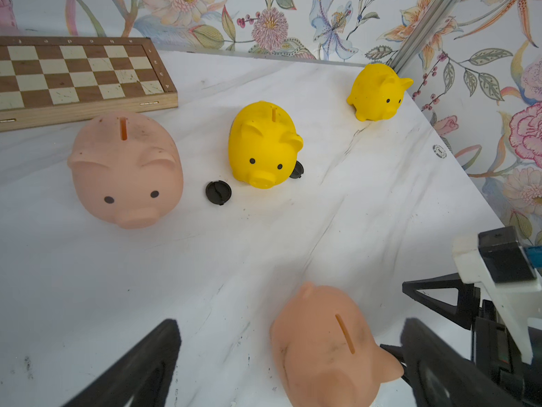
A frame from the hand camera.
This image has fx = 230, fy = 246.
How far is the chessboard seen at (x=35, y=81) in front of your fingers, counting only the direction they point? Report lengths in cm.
25.7
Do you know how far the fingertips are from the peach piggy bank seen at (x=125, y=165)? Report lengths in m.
0.205
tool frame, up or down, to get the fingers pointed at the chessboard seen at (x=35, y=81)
up
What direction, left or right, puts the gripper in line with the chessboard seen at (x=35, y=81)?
left
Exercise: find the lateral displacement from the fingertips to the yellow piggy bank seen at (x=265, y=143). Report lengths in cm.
left by 3.2
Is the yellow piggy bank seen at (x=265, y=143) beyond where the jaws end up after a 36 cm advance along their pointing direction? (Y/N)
N
